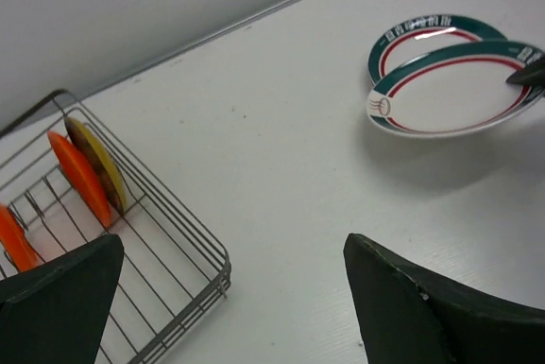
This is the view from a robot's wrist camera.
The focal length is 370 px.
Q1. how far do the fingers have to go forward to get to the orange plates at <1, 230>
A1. 0.160 meters

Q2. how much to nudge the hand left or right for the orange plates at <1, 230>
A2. 0.279 meters to the left

